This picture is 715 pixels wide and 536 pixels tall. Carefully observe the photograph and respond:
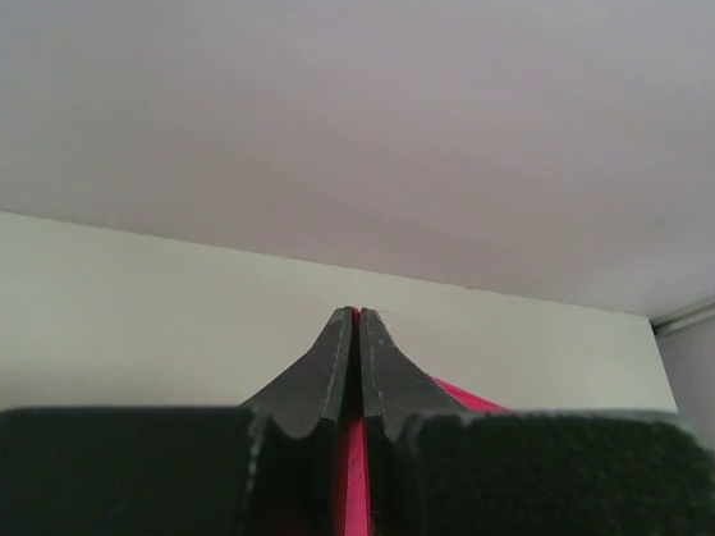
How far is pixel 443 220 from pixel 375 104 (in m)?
0.208

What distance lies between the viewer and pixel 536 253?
683 millimetres

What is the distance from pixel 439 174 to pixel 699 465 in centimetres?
50.8

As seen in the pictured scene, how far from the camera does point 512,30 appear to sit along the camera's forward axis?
1.222 ft

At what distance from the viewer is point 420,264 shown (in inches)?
27.42

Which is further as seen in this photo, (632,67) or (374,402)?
(632,67)

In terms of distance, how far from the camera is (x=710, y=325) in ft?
2.835

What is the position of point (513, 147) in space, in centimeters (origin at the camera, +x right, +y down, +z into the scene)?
(15.4, -11.8, 49.1)

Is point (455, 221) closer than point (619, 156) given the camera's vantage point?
No

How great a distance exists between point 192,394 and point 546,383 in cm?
50.7

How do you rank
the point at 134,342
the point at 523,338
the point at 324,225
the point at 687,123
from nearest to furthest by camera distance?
the point at 687,123, the point at 134,342, the point at 324,225, the point at 523,338

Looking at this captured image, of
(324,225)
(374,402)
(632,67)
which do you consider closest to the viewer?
(374,402)

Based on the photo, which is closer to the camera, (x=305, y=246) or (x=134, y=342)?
(x=134, y=342)

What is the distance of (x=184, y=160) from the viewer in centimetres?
49.0

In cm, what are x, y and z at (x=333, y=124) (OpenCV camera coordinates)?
(-2.2, -13.0, 45.4)

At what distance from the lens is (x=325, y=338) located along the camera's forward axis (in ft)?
0.388

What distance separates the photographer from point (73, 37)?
1.193 ft

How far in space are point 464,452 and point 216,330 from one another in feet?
1.911

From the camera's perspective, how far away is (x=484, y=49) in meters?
0.387

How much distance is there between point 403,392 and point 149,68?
15.47 inches

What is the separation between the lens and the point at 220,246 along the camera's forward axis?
0.633 meters

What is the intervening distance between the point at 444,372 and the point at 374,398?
0.624 m

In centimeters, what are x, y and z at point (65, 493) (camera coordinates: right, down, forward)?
(-1.8, 1.4, 3.1)
